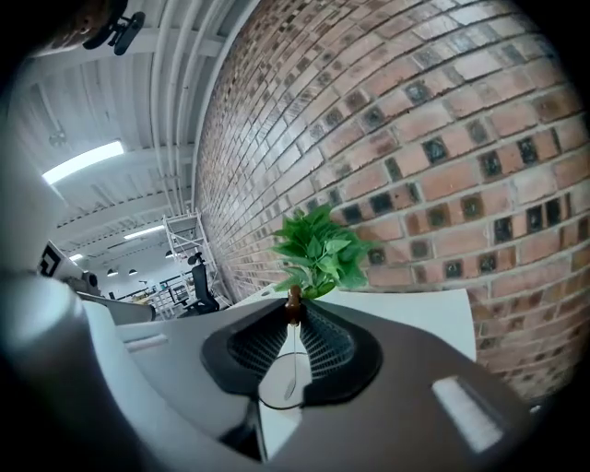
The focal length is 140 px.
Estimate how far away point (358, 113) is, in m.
0.24
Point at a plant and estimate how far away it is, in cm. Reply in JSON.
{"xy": [324, 253], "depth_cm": 26.5}
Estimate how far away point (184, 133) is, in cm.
147.8
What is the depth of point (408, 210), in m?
0.24
